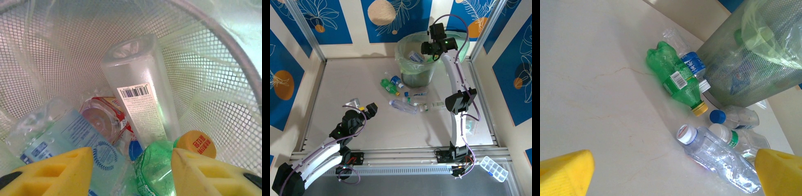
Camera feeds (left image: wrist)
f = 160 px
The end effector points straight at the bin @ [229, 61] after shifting 72 mm right and 43 mm up.
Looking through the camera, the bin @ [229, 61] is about 118 mm away.
